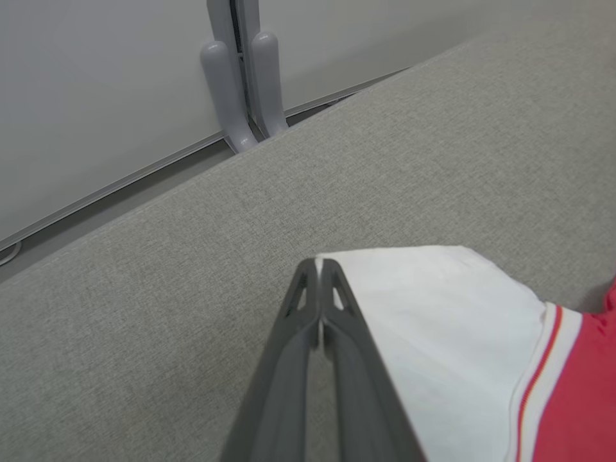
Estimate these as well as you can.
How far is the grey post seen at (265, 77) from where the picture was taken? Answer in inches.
19.5in or so.
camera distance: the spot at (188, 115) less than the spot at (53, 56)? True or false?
false
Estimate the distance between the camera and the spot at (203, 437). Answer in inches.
That's 5.8in.
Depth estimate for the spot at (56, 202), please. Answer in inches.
18.8in from the camera.
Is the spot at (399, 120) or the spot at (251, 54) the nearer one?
It looks like the spot at (399, 120) is nearer.
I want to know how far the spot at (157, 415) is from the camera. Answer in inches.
Close to 5.9in.
